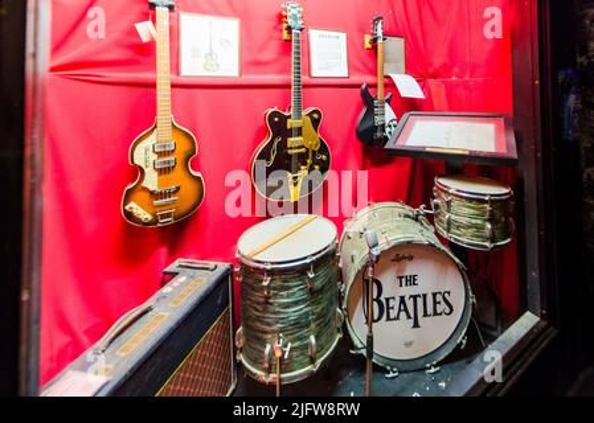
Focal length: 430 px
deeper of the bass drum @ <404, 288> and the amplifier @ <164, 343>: bass drum
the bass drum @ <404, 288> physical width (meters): 0.54
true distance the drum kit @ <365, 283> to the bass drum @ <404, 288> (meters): 0.18
